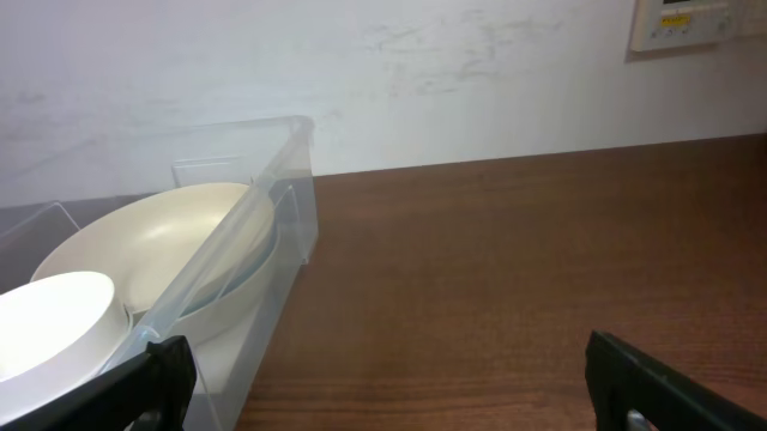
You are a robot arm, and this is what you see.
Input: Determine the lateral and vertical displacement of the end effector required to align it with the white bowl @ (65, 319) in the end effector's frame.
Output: left: 156 mm / down: 56 mm
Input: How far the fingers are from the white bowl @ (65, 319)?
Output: 184 mm
